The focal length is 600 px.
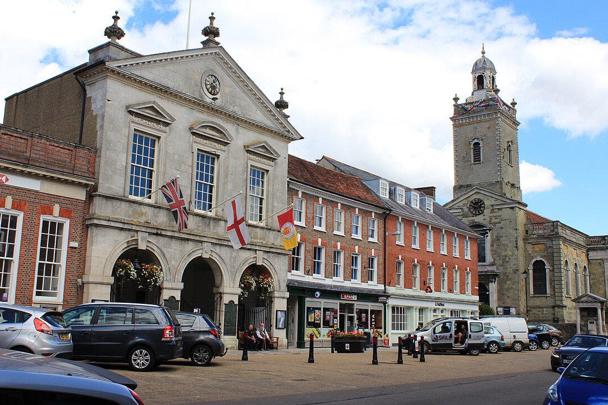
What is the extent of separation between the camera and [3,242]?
20479mm

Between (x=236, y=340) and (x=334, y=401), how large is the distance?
53.8 feet

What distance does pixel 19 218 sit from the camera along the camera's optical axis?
20.9 meters

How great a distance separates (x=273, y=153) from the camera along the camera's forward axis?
31.4m

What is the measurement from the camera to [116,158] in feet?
78.6

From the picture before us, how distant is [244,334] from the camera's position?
2399 cm

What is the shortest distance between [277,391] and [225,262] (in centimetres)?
1472

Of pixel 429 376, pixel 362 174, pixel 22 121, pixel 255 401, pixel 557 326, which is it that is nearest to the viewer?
pixel 255 401

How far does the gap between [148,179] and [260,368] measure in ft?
34.0

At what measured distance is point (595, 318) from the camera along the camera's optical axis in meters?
58.6

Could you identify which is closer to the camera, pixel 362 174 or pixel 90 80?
pixel 90 80

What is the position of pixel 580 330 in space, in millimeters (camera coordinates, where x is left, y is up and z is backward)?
(-27419, -12672, -59893)

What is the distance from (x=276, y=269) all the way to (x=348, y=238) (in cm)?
846

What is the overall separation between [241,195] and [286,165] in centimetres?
501

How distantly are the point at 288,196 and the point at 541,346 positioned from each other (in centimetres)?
2154

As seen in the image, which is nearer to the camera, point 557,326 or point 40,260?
point 40,260

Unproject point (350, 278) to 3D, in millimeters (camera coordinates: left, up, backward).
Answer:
(-2898, -4778, -38033)

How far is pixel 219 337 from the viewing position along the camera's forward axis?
1952cm

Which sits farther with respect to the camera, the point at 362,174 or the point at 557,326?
the point at 557,326

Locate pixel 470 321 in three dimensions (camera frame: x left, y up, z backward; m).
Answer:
(-8.80, -6.30, -32.03)

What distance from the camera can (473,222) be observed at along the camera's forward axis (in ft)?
221

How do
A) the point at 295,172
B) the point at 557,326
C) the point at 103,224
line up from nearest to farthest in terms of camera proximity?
the point at 103,224
the point at 295,172
the point at 557,326

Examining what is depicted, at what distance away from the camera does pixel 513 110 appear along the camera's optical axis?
73.4 meters
